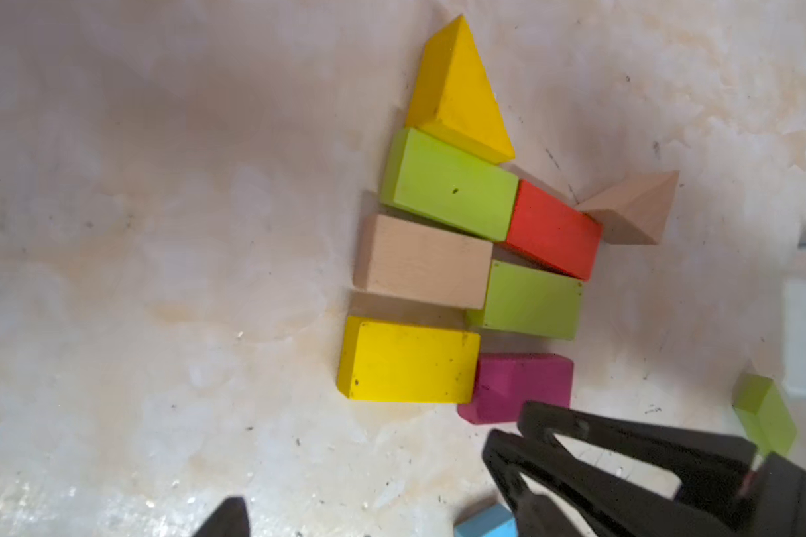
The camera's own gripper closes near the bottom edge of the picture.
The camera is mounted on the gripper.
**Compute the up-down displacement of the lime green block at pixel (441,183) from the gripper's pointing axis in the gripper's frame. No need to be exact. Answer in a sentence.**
The vertical component of the lime green block at pixel (441,183)'s offset from the gripper axis, in the wrist image, is 0.03 m up.

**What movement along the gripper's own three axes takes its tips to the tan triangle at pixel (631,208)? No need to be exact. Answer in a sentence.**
Getting the fingertips onto the tan triangle at pixel (631,208) requires moving 0.12 m to the right, 0.01 m up and 0.15 m forward.

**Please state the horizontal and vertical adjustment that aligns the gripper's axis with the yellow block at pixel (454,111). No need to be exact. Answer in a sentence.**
The alignment correction needed for the yellow block at pixel (454,111) in the tool frame is 0.03 m to the right and 0.06 m up.

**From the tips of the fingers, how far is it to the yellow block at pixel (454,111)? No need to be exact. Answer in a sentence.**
The distance separating the yellow block at pixel (454,111) from the fingertips is 0.13 m.

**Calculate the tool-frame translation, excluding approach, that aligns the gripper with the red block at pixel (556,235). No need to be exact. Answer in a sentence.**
The alignment correction needed for the red block at pixel (556,235) in the gripper's frame is 0.08 m to the right and 0.00 m up.

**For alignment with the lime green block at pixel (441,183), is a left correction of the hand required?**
no

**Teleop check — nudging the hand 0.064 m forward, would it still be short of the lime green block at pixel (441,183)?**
yes

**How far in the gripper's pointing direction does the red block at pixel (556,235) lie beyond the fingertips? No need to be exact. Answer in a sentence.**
Along the gripper's pointing direction, the red block at pixel (556,235) lies ahead of the fingertips by 0.14 m.

